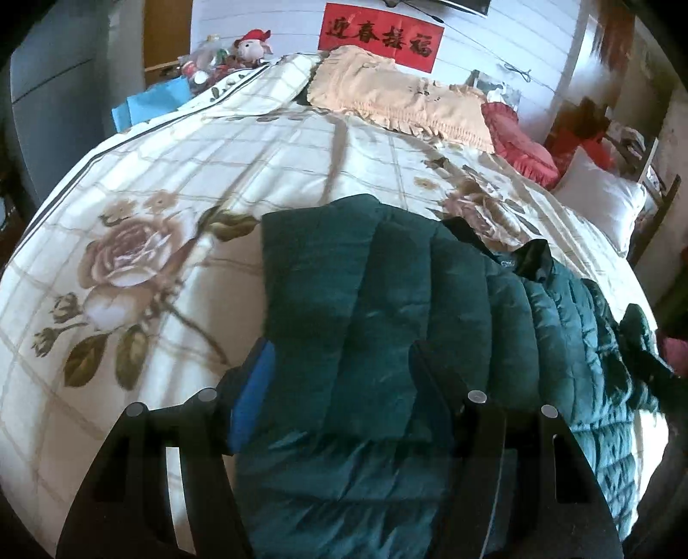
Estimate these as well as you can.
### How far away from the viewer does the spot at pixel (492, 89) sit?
0.773 m

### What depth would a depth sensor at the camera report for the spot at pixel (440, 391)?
0.077 m

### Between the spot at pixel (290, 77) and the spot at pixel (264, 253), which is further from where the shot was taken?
The spot at pixel (290, 77)

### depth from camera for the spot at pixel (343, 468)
0.120 m

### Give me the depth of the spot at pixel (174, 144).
0.389 m

